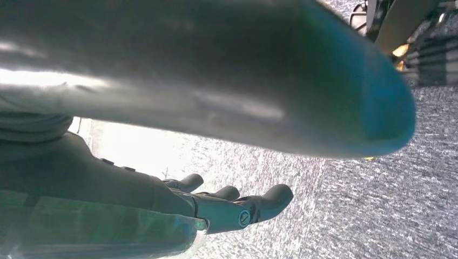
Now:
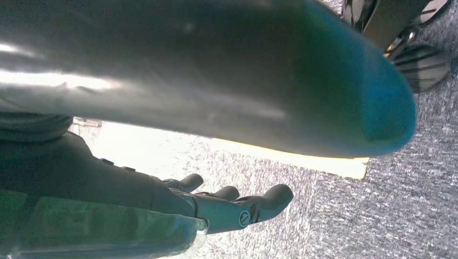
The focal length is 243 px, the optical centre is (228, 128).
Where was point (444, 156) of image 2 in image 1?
out of view
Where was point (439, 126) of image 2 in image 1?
out of view
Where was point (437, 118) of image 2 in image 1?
[456, 98]
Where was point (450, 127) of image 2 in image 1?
out of view
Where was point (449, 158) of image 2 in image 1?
out of view
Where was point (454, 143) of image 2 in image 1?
out of view
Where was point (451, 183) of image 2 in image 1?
out of view
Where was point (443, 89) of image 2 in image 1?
out of view
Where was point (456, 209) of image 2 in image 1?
out of view
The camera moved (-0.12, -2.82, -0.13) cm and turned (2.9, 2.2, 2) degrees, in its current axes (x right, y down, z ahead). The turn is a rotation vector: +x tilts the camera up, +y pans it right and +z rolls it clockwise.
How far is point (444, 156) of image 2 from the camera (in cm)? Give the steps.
In image 1: out of view, so can't triangulate
Estimated depth ≈ 43.2 cm
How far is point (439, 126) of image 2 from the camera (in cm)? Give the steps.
In image 1: out of view, so can't triangulate
Estimated depth ≈ 44.5 cm
